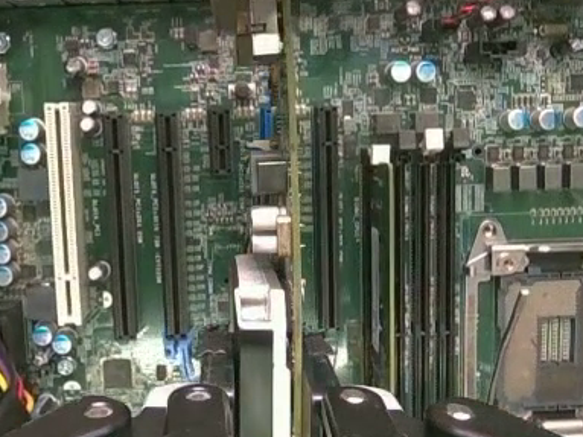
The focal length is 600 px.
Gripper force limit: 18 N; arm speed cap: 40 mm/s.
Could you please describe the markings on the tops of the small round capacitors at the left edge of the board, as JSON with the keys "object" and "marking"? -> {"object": "small round capacitors", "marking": "blue patches on silver tops"}
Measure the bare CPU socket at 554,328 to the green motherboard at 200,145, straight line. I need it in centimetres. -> 16.5
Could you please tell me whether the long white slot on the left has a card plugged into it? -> No, the long white slot is empty.
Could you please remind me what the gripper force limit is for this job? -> 18 N
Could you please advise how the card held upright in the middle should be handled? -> Please hold it gently by its edges and keep it straight, avoiding contact with its components and gold contacts.
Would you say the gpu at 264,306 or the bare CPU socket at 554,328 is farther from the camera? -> bare CPU socket
